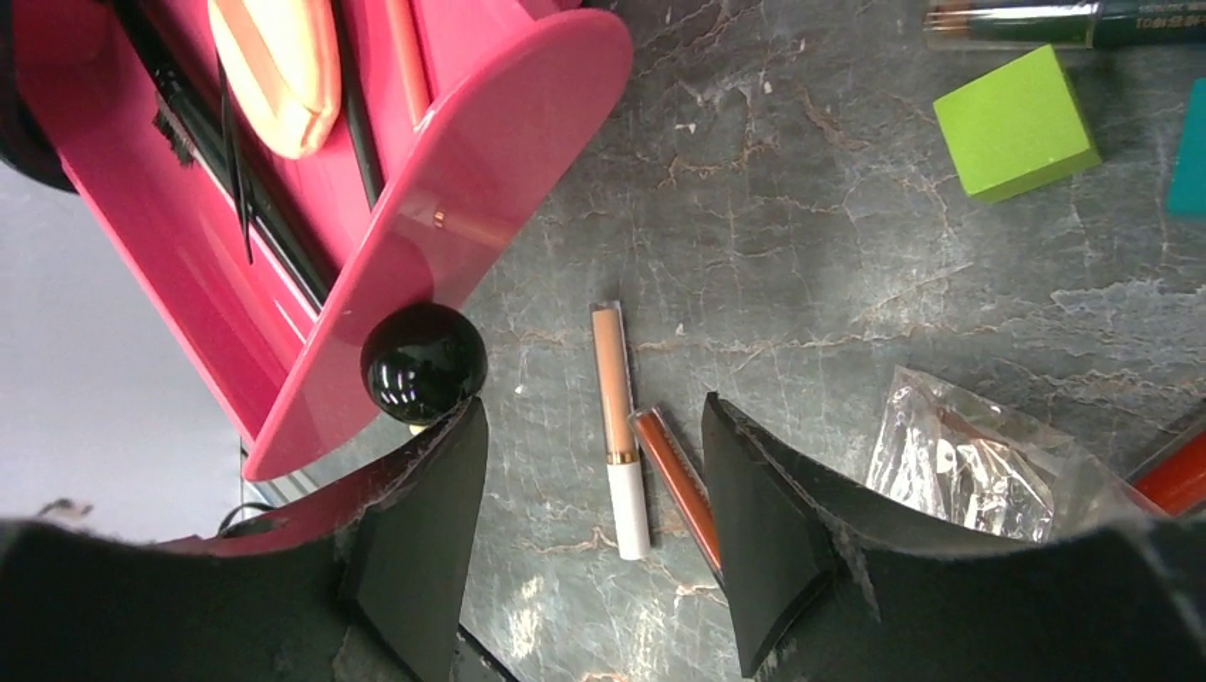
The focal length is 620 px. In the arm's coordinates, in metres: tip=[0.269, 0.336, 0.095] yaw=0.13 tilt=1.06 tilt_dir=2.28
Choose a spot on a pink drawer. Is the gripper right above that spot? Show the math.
Pink drawer: pixel (470, 186)
Where the gripper would land: (771, 379)
Offset right in the picture ≈ 0.004 m
Offset up in the picture ≈ 0.048 m
Picture right, in the arm's axes = (cos(yaw), sin(yaw)) = (cos(0.13), sin(0.13)) = (0.992, 0.130)
Picture up, in the arm's axes = (-sin(yaw), cos(yaw)) = (-0.130, 0.992)
Move = offset right × picture right + offset up × picture up = 0.004 × (0.992, 0.130) + 0.048 × (-0.130, 0.992) = (-0.002, 0.048) m
New position = tip + move = (0.269, 0.336) + (-0.002, 0.048) = (0.267, 0.384) m
Distance to move = √((-0.002)² + 0.048²) = 0.048 m
Lined up (within 0.02 m)? 0.048 ≥ 0.02, so no
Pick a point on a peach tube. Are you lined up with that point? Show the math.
Peach tube: pixel (616, 426)
Where the gripper would land: (771, 379)
Offset right in the picture ≈ -0.064 m
Offset up in the picture ≈ -0.024 m
Picture right, in the arm's axes = (cos(yaw), sin(yaw)) = (cos(0.13), sin(0.13)) = (0.992, 0.130)
Picture up, in the arm's axes = (-sin(yaw), cos(yaw)) = (-0.130, 0.992)
Move = offset right × picture right + offset up × picture up = -0.064 × (0.992, 0.130) + (-0.024) × (-0.130, 0.992) = (-0.060, -0.032) m
New position = tip + move = (0.269, 0.336) + (-0.060, -0.032) = (0.209, 0.304) m
Distance to move = √((-0.060)² + (-0.032)²) = 0.068 m
Lined up (within 0.02 m)? 0.068 ≥ 0.02, so no
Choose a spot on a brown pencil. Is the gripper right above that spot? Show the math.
Brown pencil: pixel (676, 483)
Where the gripper would land: (771, 379)
Offset right in the picture ≈ -0.034 m
Offset up in the picture ≈ -0.041 m
Picture right, in the arm's axes = (cos(yaw), sin(yaw)) = (cos(0.13), sin(0.13)) = (0.992, 0.130)
Picture up, in the arm's axes = (-sin(yaw), cos(yaw)) = (-0.130, 0.992)
Move = offset right × picture right + offset up × picture up = -0.034 × (0.992, 0.130) + (-0.041) × (-0.130, 0.992) = (-0.028, -0.045) m
New position = tip + move = (0.269, 0.336) + (-0.028, -0.045) = (0.241, 0.291) m
Distance to move = √((-0.028)² + (-0.045)²) = 0.053 m
Lined up (within 0.02 m)? 0.053 ≥ 0.02, so no
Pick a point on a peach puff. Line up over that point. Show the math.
Peach puff: pixel (278, 71)
Where the gripper would land: (771, 379)
Offset right in the picture ≈ -0.063 m
Offset up in the picture ≈ 0.084 m
Picture right, in the arm's axes = (cos(yaw), sin(yaw)) = (cos(0.13), sin(0.13)) = (0.992, 0.130)
Picture up, in the arm's axes = (-sin(yaw), cos(yaw)) = (-0.130, 0.992)
Move = offset right × picture right + offset up × picture up = -0.063 × (0.992, 0.130) + 0.084 × (-0.130, 0.992) = (-0.073, 0.075) m
New position = tip + move = (0.269, 0.336) + (-0.073, 0.075) = (0.196, 0.411) m
Distance to move = √((-0.073)² + 0.075²) = 0.105 m
Lined up already (within 0.02 m)? 0.105 ≥ 0.02, so no
